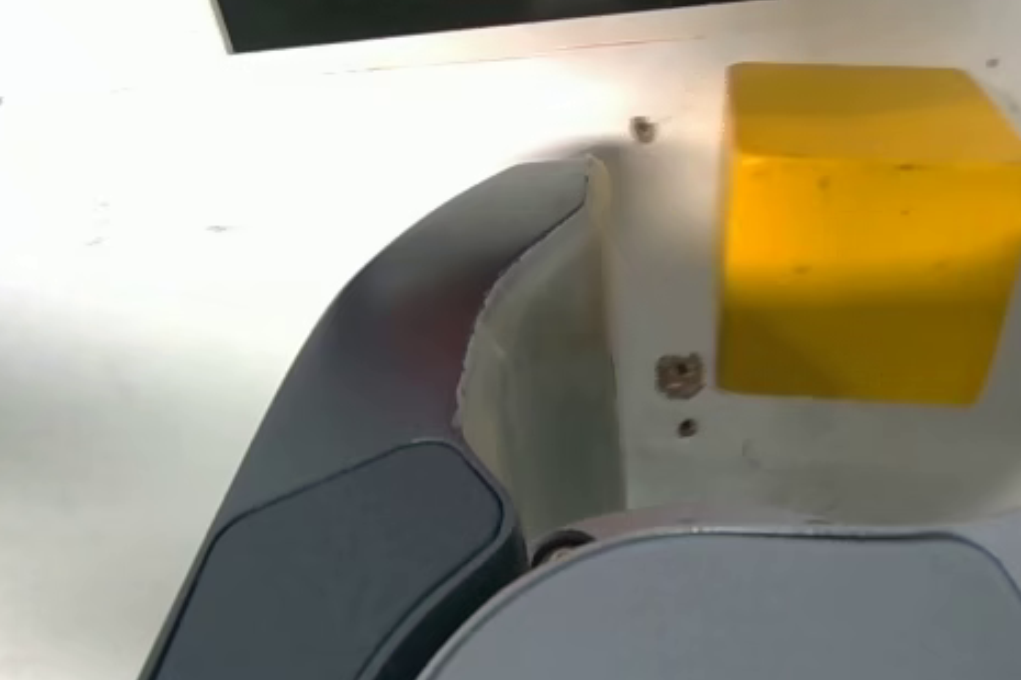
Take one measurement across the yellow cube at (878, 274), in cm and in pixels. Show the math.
Actual size ≈ 5.4 cm
Endpoints: (873, 402), (887, 67)
Size in the image = √((887 - 873)² + (402 - 67)²) = 335 px
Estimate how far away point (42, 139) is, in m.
0.166
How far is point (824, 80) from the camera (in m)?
0.137
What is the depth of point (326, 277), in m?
0.176
